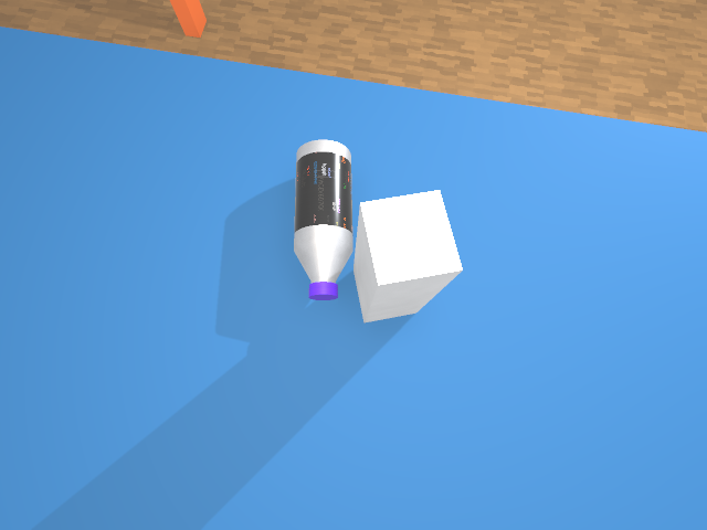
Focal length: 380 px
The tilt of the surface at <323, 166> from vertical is 89 deg.
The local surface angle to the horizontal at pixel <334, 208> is 23 deg.
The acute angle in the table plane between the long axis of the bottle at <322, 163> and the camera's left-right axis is 89 deg.
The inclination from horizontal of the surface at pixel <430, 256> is 0 deg.
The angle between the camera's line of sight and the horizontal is 73 deg.
